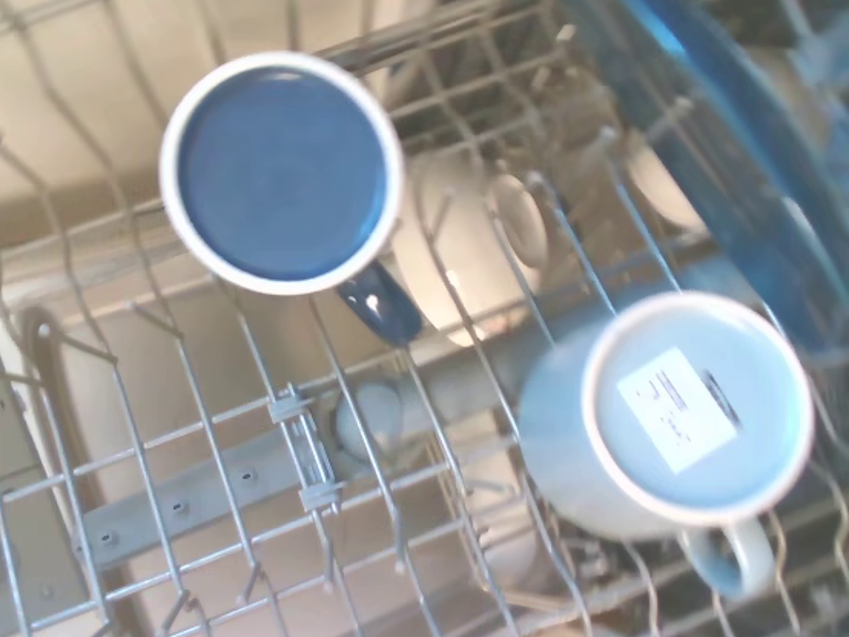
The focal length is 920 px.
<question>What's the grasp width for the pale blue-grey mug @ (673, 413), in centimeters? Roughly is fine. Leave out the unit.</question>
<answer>10</answer>
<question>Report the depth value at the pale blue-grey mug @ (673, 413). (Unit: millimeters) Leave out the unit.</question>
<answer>312</answer>
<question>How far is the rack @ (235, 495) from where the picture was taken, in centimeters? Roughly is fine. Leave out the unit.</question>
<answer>44</answer>
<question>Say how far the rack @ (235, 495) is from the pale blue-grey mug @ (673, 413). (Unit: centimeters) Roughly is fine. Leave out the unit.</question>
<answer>22</answer>
